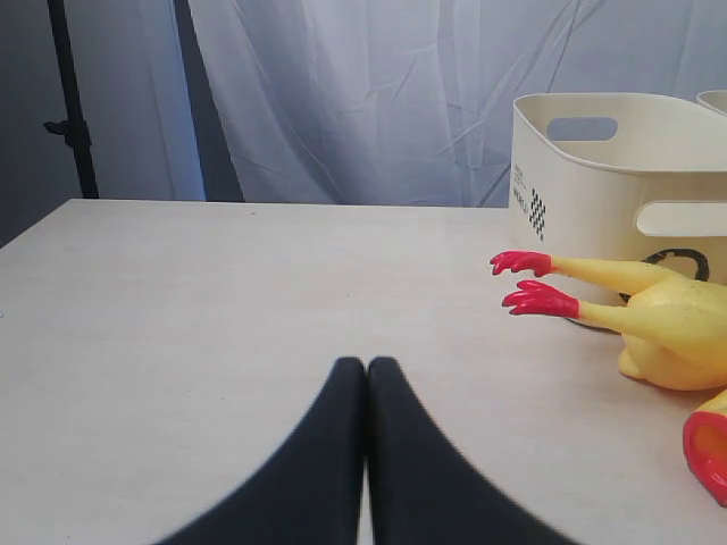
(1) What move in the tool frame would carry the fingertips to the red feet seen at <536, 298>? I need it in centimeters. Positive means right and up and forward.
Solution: (10.8, -8.2, 21.9)
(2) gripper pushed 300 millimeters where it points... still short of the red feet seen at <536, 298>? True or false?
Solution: False.
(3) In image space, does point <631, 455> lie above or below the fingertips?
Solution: Below.
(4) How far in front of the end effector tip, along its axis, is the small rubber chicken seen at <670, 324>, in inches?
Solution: 8.4
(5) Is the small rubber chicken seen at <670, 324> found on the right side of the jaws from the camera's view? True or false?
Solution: True.
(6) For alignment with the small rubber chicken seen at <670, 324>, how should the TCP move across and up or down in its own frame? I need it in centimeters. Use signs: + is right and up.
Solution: (19.1, -9.7)
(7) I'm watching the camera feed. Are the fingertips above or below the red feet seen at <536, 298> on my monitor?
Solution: Below.
